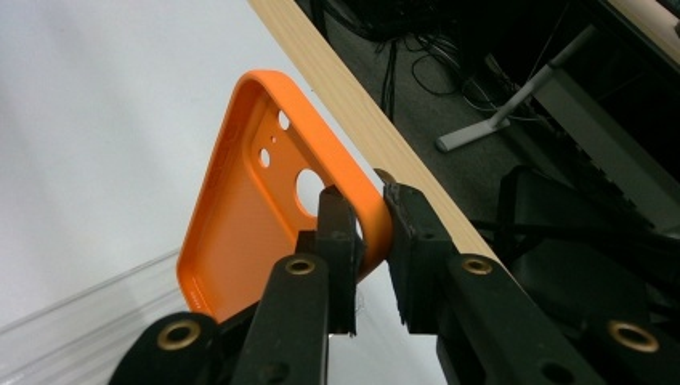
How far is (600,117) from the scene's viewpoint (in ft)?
4.26

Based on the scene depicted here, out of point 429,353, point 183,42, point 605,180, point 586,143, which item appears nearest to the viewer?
point 429,353

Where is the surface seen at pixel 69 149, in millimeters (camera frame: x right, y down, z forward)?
(-238, -37, 305)

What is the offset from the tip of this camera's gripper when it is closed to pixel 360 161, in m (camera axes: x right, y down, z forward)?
(0.016, -0.043, 0.300)

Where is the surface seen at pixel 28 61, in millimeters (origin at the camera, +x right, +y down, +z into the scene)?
(-300, -125, 334)

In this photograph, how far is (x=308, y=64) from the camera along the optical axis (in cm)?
50.1

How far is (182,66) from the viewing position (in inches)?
15.56

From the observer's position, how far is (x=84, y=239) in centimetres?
27.4

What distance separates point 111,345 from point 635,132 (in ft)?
5.78

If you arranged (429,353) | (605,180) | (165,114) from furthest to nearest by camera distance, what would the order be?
1. (605,180)
2. (165,114)
3. (429,353)

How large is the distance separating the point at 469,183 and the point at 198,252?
1376 mm

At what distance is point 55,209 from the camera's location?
27.8cm

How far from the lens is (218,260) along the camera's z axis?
0.593ft

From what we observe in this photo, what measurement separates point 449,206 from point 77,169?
40.5 cm

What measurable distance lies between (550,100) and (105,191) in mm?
1591

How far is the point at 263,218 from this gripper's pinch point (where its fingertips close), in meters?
0.04

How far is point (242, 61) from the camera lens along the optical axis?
430 millimetres

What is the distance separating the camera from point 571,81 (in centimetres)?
133.1

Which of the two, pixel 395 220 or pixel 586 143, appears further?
pixel 586 143

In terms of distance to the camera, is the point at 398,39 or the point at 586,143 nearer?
the point at 586,143

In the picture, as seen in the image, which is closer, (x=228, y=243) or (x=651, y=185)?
(x=228, y=243)

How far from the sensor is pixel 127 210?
296 millimetres

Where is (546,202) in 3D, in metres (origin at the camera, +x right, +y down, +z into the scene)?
(0.508, 0.027, 0.851)

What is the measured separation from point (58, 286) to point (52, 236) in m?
0.04

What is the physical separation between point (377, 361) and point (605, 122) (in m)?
1.44

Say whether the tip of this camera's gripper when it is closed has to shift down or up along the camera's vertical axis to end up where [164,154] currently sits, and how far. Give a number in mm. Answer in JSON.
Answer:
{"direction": "up", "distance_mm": 42}

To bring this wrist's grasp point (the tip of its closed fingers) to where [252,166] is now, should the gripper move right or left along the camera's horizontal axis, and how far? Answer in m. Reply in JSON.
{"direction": "left", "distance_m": 0.042}
